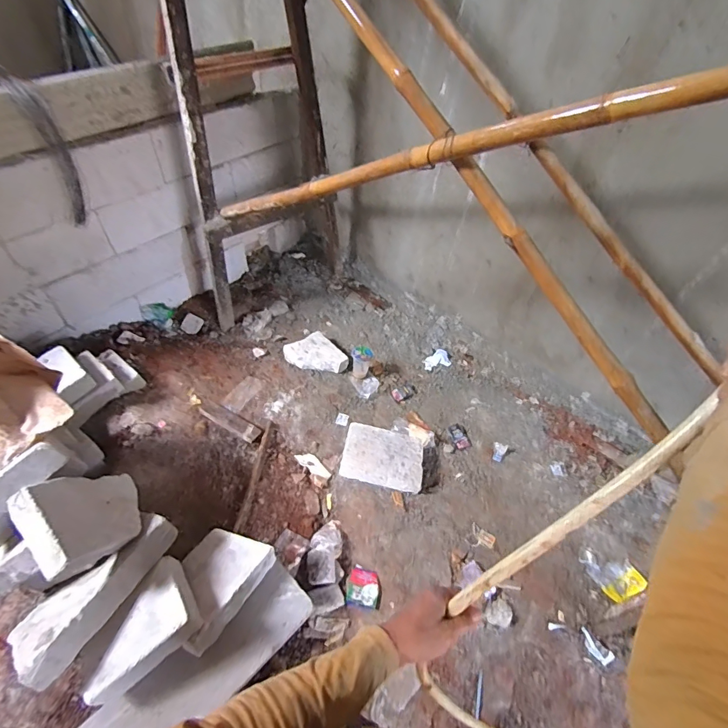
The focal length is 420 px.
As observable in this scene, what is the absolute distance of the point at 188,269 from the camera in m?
1.890

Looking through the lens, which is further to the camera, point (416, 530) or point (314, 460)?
point (314, 460)

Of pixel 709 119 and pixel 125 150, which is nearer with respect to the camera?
pixel 709 119

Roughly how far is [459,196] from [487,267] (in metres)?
0.313

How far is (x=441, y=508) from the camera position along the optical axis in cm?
150.8

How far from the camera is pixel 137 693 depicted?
0.954 m

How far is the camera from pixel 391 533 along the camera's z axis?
56.48 inches

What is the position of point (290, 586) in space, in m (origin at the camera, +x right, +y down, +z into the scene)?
(-0.207, 0.631, 1.181)

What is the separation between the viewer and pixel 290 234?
2.312 meters

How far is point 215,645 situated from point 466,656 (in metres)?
0.716

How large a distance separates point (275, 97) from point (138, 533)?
1.767 meters

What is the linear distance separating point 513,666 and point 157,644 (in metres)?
0.981

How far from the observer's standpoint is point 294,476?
4.979 feet

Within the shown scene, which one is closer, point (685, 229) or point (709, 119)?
point (709, 119)

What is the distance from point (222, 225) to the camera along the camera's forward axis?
1.617m

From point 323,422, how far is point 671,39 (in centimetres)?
152.4

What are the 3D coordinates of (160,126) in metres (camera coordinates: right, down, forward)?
(-0.754, -0.880, 1.541)

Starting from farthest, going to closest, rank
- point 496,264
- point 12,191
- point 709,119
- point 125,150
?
point 496,264 > point 125,150 > point 12,191 > point 709,119

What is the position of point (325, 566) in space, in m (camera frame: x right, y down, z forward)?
(-0.119, 0.635, 1.306)

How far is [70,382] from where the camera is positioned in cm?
136.5

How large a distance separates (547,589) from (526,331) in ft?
3.337

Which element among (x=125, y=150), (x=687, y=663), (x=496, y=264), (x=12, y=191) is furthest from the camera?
(x=496, y=264)

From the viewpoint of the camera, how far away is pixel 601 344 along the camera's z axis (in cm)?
94.4
